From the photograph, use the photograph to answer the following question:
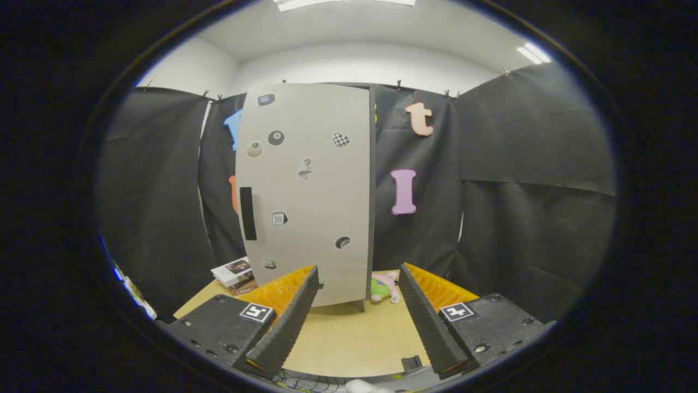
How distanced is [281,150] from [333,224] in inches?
10.66

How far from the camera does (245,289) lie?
0.622 meters

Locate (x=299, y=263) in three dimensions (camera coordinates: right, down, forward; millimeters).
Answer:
(-159, 220, 464)

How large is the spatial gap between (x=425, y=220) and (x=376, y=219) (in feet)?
1.053

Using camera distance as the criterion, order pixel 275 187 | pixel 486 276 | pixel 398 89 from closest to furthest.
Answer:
1. pixel 275 187
2. pixel 486 276
3. pixel 398 89

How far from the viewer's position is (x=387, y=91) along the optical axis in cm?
98.5

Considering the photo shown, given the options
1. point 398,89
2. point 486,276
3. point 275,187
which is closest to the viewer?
point 275,187

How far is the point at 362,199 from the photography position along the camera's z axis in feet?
1.676

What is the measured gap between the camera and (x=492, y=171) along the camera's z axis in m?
0.722

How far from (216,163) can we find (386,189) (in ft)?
3.875

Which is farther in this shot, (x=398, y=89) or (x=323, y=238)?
(x=398, y=89)

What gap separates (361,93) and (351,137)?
0.601 ft

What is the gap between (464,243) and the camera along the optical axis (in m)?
0.969

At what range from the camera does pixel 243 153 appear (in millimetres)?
371

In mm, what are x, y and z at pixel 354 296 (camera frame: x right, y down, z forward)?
(0, 405, 543)

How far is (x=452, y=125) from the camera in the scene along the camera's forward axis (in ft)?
3.199

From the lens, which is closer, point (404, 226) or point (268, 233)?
point (268, 233)

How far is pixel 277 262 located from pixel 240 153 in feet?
1.180

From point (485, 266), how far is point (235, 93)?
7.516 feet

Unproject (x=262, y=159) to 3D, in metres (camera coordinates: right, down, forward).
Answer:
(-0.234, -0.113, 0.394)

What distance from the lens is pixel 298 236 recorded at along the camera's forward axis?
17.99 inches

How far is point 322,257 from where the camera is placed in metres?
0.489
